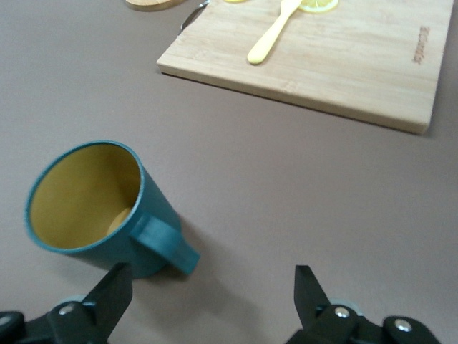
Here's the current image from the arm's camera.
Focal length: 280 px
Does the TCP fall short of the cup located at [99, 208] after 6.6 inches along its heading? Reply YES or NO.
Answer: NO
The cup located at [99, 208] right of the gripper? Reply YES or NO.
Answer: NO
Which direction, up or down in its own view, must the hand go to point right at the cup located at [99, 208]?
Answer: up
